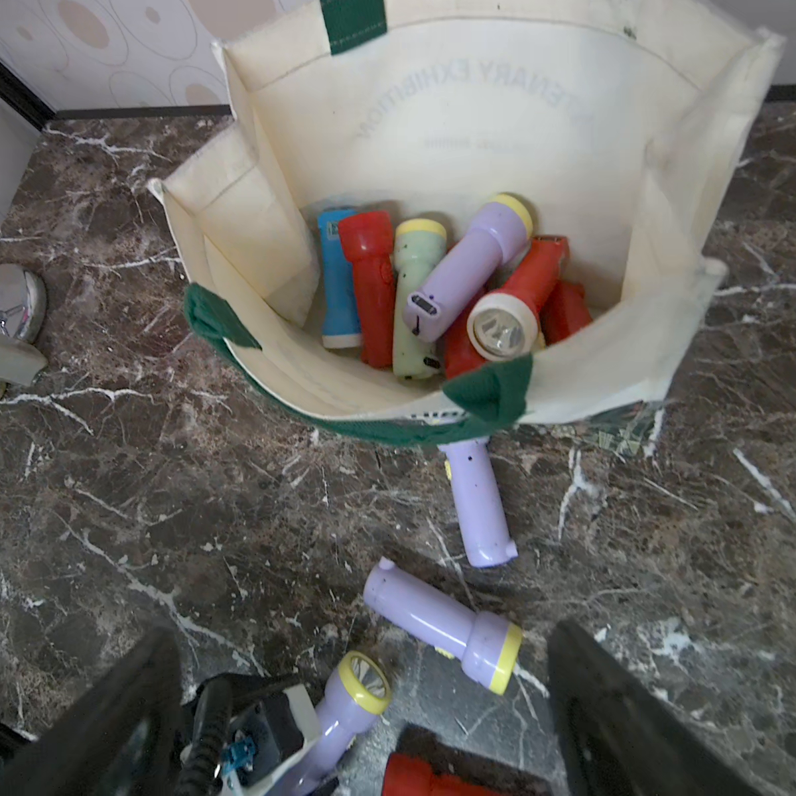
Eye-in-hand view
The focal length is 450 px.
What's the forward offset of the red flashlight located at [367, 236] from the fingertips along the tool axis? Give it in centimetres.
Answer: 31.8 centimetres
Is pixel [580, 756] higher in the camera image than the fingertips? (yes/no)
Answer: no
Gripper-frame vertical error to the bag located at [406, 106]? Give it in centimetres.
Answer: 11.9 centimetres up
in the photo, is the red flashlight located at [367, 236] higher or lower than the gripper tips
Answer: higher
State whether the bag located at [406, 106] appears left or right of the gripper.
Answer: right
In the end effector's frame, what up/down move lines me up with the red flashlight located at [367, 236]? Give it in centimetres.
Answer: 3.3 centimetres up
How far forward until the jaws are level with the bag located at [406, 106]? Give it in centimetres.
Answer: 31.8 centimetres
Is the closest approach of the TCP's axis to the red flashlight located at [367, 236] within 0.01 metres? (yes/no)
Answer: no
